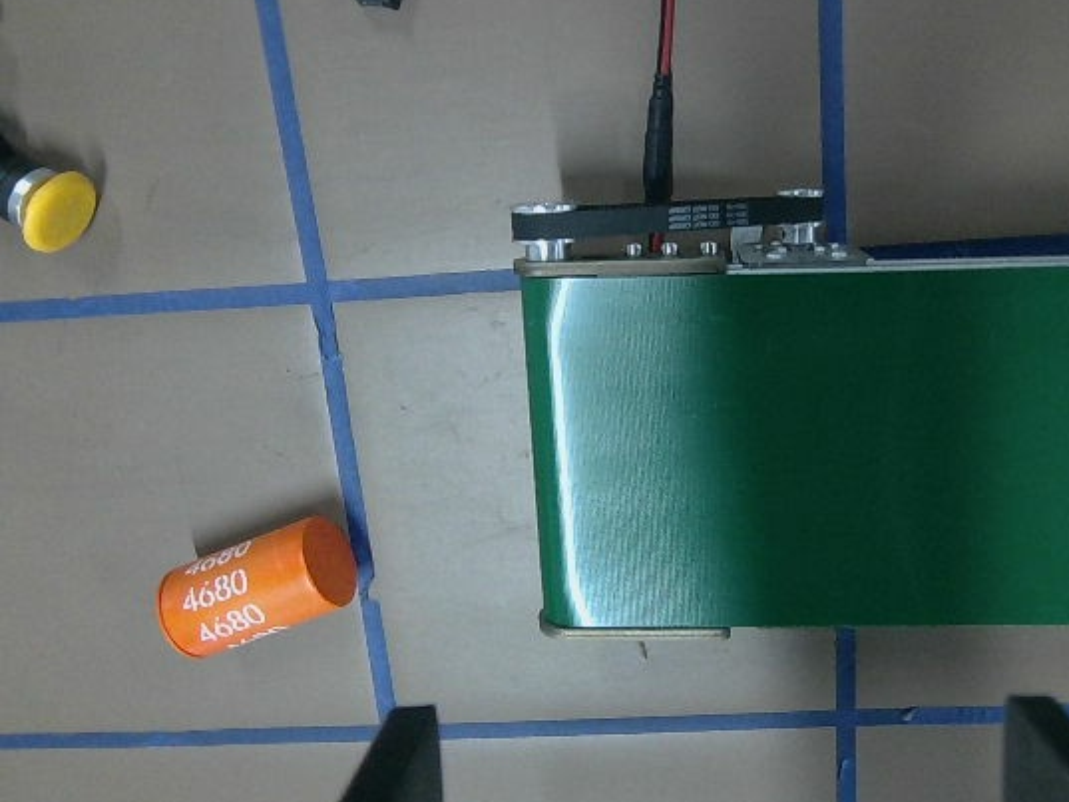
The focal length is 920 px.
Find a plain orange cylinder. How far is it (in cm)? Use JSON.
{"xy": [245, 594], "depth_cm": 42.6}
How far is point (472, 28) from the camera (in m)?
0.394
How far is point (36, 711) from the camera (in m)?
0.502
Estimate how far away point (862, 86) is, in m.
0.393
